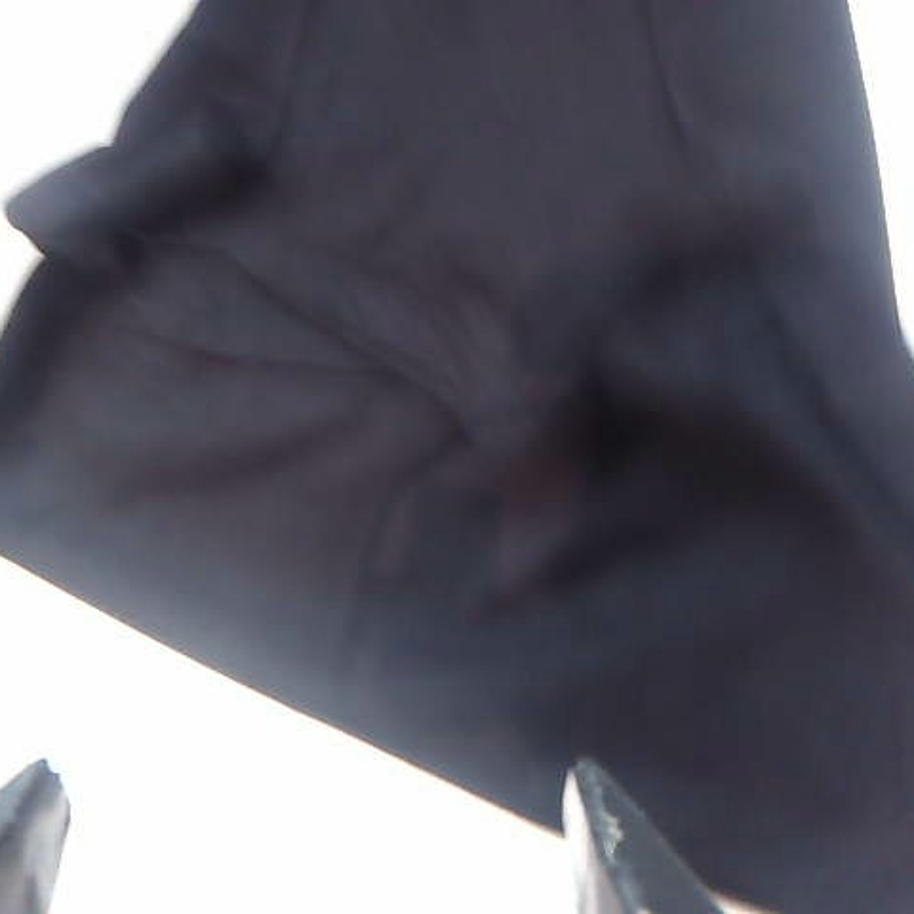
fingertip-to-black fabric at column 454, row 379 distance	7.5 inches
